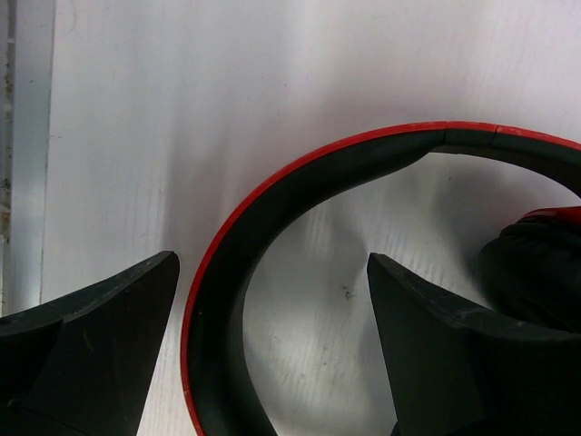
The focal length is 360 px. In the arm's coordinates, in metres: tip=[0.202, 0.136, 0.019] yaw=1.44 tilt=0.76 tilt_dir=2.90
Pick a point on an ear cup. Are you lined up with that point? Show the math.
Ear cup: pixel (529, 268)
Where the gripper would land if it went straight down: (269, 256)
Gap right in the image ≈ 0.086 m
Gap up in the image ≈ 0.005 m, after correcting for the viewing angle (in raw pixels, the point is below the landing spot)
Image right, in the arm's axes = (cos(yaw), sin(yaw)) = (cos(1.44), sin(1.44)) = (0.130, 0.991)
Image up, in the arm's axes = (-sin(yaw), cos(yaw)) = (-0.991, 0.130)
Move = gap right × image right + gap up × image up = 0.086 × (0.130, 0.991) + 0.005 × (-0.991, 0.130) = (0.006, 0.086) m
Target = tip + move = (0.202, 0.136) + (0.006, 0.086) = (0.208, 0.222) m
Distance to move = √(0.006² + 0.086²) = 0.086 m
Lined up (within 0.02 m)? 0.086 ≥ 0.02, so no
